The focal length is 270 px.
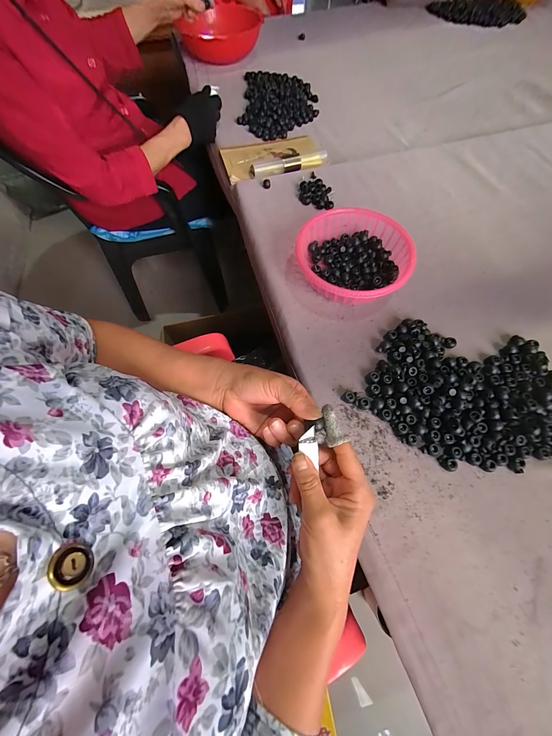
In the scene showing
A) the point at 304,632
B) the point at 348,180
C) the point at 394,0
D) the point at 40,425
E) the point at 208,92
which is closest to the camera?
the point at 40,425

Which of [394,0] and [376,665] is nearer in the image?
[376,665]

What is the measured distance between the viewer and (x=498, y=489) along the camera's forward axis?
0.32 m

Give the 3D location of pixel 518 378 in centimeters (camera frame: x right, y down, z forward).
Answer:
(31.6, 1.4, 35.8)

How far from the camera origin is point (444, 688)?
0.25 metres

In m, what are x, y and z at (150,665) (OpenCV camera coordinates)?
(-0.061, 0.143, 0.132)

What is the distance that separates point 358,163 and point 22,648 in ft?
2.47

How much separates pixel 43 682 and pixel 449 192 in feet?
2.47

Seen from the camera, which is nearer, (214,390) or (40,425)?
(40,425)

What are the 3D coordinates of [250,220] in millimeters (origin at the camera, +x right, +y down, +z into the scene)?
(-47, -273, 507)

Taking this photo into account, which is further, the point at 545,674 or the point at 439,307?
the point at 439,307

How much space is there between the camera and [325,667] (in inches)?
8.71

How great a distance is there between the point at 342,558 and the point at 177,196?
0.82 meters

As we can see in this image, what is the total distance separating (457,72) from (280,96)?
506 mm

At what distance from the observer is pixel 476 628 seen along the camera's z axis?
0.880 feet

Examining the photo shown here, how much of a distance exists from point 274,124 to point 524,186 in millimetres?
548

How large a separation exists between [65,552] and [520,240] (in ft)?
2.32

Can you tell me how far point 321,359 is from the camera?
1.254 feet

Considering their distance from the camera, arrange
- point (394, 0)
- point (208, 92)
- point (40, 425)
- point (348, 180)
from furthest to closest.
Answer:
point (394, 0) > point (208, 92) > point (348, 180) > point (40, 425)

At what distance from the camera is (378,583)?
0.917ft

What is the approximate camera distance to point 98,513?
0.16m

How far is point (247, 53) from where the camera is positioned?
0.78 metres

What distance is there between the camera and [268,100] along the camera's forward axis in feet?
2.22
